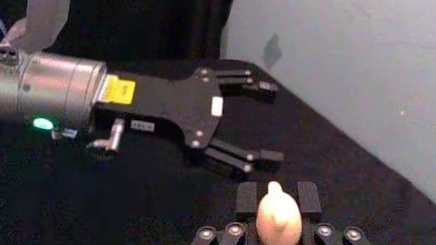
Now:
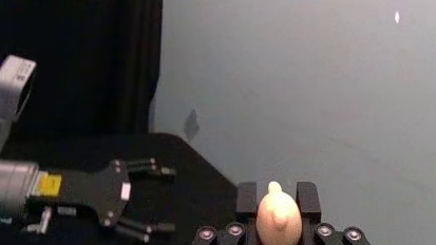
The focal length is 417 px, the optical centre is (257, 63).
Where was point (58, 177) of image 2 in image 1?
[131, 84]
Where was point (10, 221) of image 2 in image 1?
[74, 135]
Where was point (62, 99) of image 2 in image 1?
[130, 20]
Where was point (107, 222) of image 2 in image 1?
[195, 143]
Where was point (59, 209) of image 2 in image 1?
[133, 123]
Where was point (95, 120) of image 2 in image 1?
[164, 46]
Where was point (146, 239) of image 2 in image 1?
[246, 168]
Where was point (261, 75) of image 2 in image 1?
out of view
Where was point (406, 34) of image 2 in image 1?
out of view
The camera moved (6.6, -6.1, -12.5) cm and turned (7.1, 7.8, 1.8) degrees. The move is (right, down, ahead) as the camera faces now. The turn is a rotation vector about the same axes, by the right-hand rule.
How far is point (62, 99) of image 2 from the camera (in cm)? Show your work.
In image 1: (130, 20)
Lens distortion: small
Corrected for the turn = (130, 20) rotated by (-7.1, -7.8, -1.8) degrees = (65, 76)
Disparity in y = 76 - 99 = -23 px
Pixels from centre = 76 - 63 = 13 px
Depth = (focal length × move down - pixels from centre × move ahead) / disparity = (417 × (-6.1) - 13 × (-12.5)) / (-23) = (-2543.7 - (-162.5)) / (-23) = -2381.2 / (-23) = 103.5 cm
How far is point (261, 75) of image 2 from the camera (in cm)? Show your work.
In image 1: out of view, so can't triangulate
Estimated depth ≈ 72.2 cm
